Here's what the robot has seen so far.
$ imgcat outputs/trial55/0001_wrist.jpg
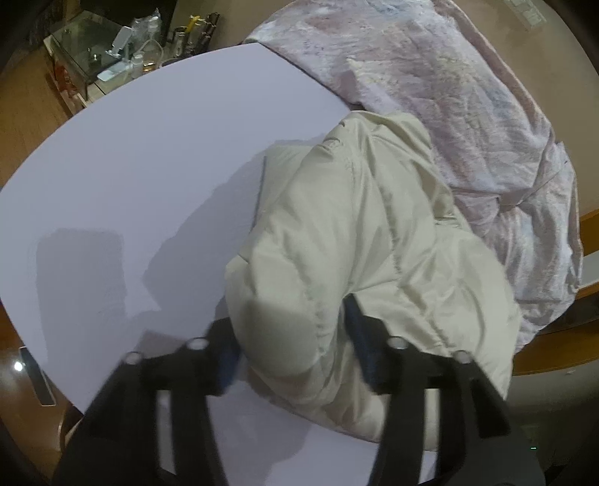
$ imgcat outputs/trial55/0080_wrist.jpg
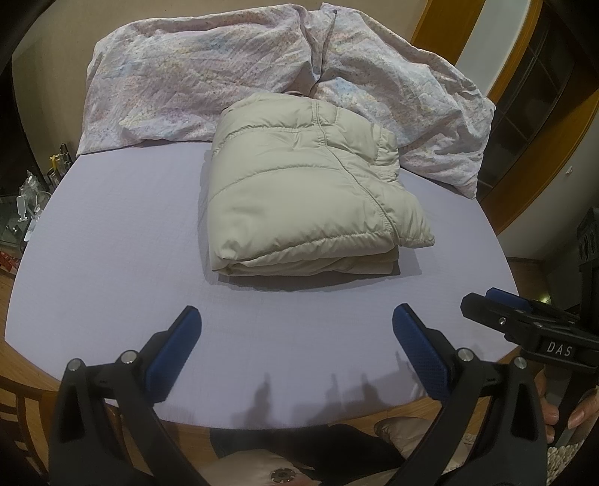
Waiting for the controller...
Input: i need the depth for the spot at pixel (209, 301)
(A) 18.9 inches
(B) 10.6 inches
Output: (B)
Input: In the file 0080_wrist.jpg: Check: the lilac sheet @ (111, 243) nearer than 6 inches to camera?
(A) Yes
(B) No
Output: (B)
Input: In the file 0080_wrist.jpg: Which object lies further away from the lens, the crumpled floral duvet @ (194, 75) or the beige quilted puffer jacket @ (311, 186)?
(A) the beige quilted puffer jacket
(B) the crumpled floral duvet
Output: (B)
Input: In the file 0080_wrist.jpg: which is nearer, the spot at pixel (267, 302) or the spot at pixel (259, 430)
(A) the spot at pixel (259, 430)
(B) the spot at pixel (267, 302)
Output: (A)
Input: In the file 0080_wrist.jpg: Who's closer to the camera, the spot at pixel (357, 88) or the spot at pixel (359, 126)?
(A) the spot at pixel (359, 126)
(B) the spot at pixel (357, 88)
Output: (A)
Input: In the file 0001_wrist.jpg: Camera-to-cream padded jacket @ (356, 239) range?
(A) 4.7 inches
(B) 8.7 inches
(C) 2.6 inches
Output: (A)
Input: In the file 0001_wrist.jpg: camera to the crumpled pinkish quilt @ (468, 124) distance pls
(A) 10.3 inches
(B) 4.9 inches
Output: (A)
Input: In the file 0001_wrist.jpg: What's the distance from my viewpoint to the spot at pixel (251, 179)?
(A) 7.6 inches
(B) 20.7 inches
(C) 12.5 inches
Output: (A)
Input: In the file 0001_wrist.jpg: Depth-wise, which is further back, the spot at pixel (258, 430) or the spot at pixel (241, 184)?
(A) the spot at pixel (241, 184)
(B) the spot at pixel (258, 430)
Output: (A)
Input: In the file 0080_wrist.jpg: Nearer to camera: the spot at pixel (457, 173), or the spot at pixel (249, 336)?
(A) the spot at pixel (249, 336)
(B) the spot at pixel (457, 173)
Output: (A)
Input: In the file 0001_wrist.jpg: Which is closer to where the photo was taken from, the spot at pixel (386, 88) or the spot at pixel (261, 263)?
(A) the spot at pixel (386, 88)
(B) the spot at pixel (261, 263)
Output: (B)
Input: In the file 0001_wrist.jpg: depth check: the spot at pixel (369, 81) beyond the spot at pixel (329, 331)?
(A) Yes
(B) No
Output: (A)
